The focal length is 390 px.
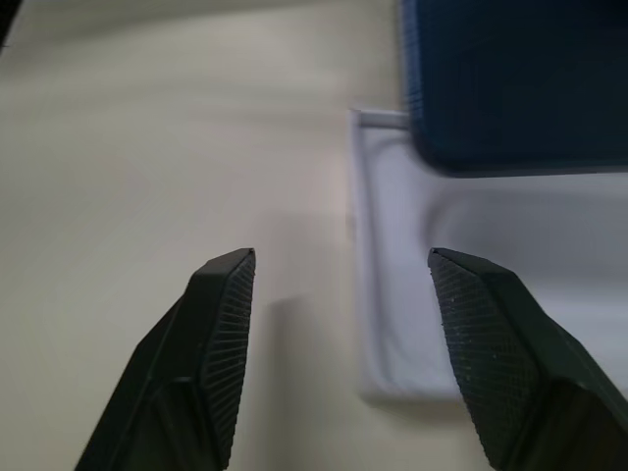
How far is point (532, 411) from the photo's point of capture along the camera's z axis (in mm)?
59

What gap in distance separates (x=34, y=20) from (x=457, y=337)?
0.24m

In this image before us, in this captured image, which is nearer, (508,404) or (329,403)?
(508,404)

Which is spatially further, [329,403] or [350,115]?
[350,115]

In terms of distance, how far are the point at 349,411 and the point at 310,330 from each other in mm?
26

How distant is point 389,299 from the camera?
12.7 cm

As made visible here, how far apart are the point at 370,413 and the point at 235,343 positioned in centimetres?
5.5

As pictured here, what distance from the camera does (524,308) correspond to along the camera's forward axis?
0.07 m

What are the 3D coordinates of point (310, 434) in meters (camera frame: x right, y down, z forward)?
(0.000, 0.054, 0.104)

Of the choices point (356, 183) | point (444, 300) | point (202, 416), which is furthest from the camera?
point (356, 183)

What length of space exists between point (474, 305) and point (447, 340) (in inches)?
0.73

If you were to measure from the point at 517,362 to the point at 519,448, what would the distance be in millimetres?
14

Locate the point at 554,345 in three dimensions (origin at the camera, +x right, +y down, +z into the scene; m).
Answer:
(0.039, 0.017, 0.060)

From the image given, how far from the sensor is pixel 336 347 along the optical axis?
119 mm

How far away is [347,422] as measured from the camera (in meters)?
0.11

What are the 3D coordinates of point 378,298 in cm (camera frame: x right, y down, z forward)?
(2.3, 2.1, 12.7)

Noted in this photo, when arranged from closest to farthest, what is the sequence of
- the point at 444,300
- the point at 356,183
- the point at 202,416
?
the point at 202,416 < the point at 444,300 < the point at 356,183

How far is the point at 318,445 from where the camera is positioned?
0.10 m

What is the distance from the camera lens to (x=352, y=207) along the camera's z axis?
14.2 cm

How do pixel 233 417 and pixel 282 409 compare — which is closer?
pixel 233 417

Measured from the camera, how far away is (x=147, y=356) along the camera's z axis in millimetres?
62

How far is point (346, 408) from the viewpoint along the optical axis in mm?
110
